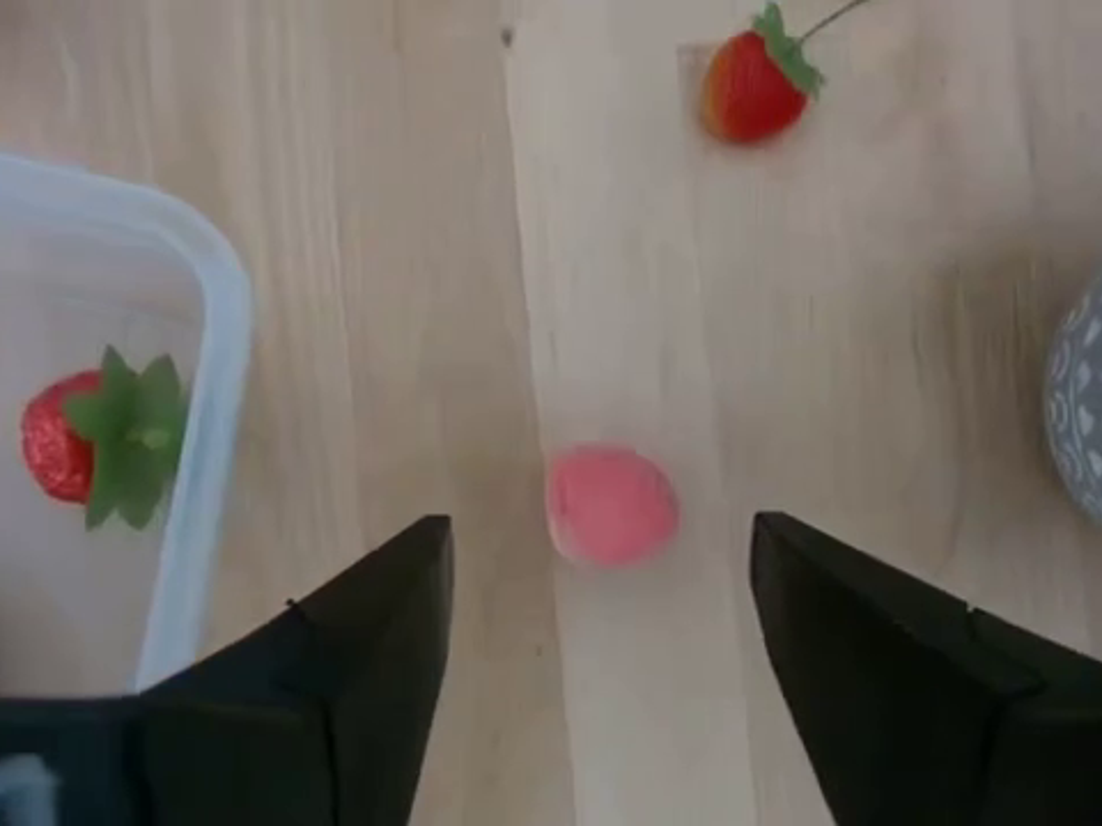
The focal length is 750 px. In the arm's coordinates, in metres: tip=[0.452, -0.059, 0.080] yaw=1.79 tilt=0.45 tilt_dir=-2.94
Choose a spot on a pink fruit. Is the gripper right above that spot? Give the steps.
Pink fruit: at (611, 503)
Spot straight below the gripper: (573, 520)
Offset right in the picture ≈ 0.009 m
Offset up in the picture ≈ 0.004 m
Picture right, in the arm's axes = (cos(yaw), sin(yaw)) = (cos(1.79), sin(1.79)) = (-0.217, 0.976)
Picture up, in the arm's axes = (-sin(yaw), cos(yaw)) = (-0.976, -0.217)
Move = offset right × picture right + offset up × picture up = 0.009 × (-0.217, 0.976) + 0.004 × (-0.976, -0.217) = (-0.006, 0.008) m
Goal = tip + move = (0.452, -0.059) + (-0.006, 0.008) = (0.446, -0.051) m
Distance to move = √((-0.006)² + 0.008²) = 0.010 m
Lined up (within 0.02 m)? 0.010 < 0.02, so yes
